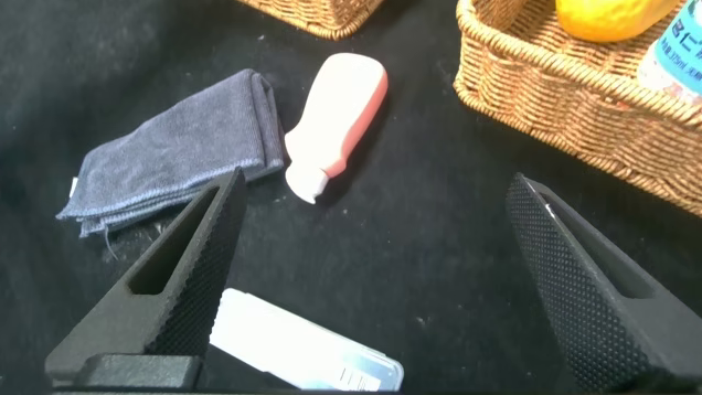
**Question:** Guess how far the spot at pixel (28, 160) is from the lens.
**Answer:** About 353 mm

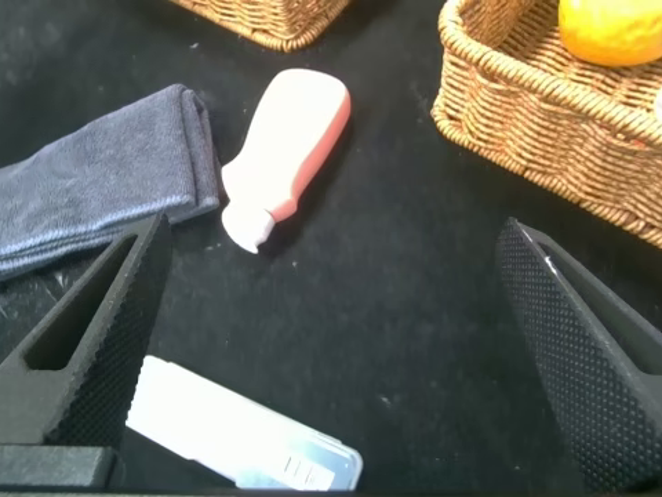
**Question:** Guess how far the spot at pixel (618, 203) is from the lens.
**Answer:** About 228 mm

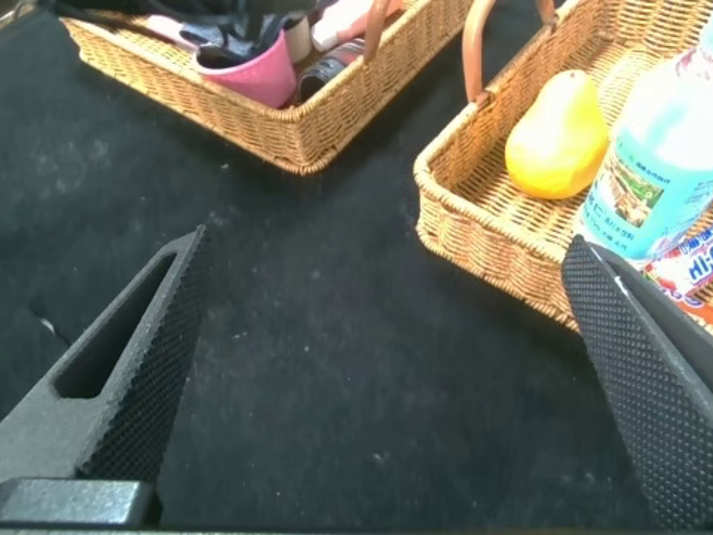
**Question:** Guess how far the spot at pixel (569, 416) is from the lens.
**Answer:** About 291 mm

